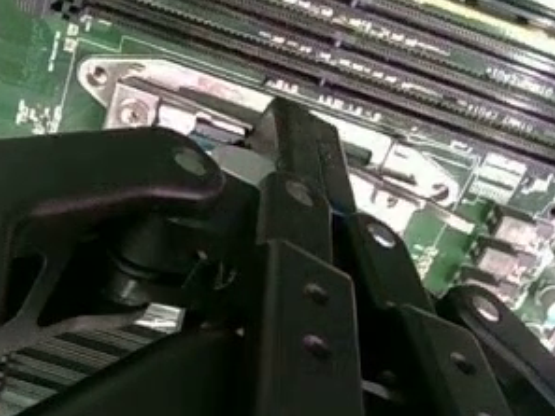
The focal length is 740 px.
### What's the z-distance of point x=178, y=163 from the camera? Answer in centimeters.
11.3 centimeters

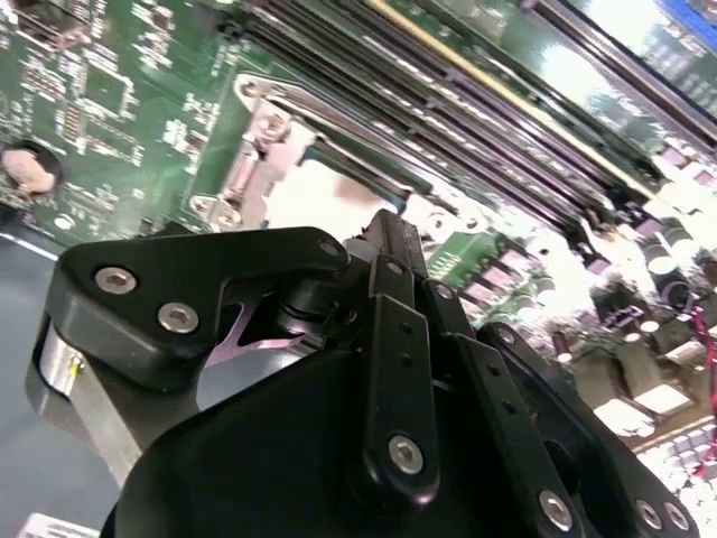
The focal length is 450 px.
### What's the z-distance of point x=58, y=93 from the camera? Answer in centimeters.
16.2 centimeters

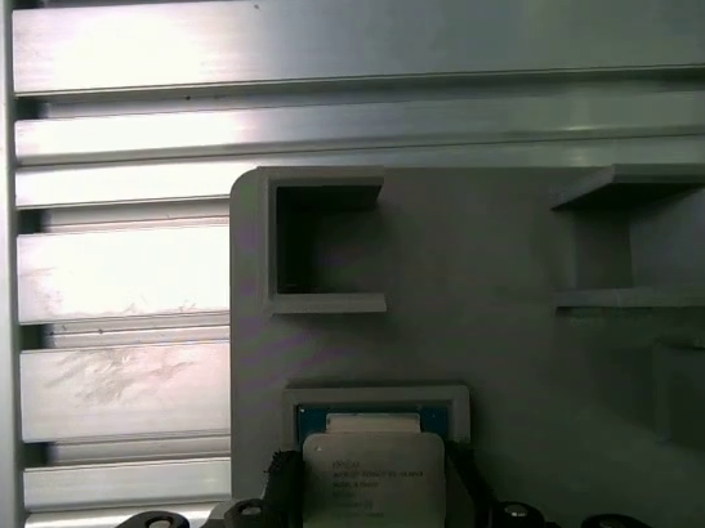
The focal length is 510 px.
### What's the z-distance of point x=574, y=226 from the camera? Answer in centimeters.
17.3 centimeters

